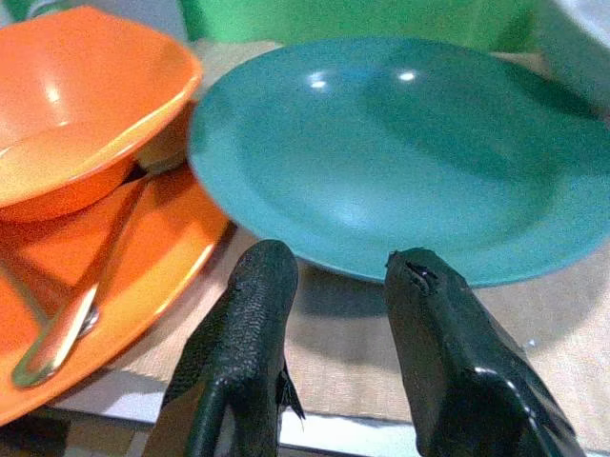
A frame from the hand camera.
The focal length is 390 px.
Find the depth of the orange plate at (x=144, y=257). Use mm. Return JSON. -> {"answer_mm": 197}
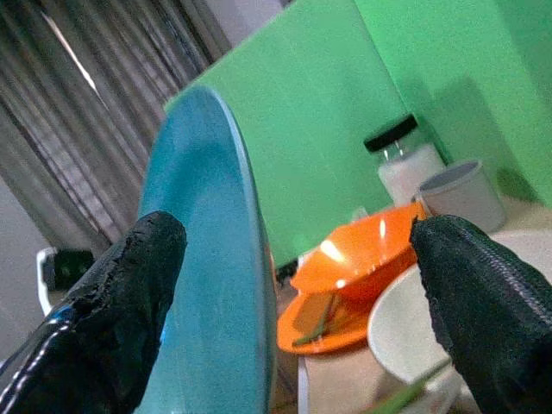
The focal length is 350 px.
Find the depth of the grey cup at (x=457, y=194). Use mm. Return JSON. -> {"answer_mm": 425}
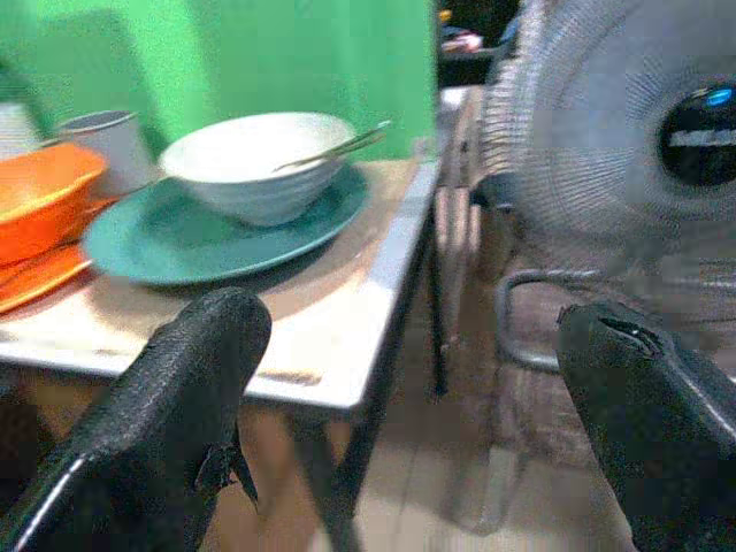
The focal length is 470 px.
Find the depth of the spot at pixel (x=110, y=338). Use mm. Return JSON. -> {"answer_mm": 310}
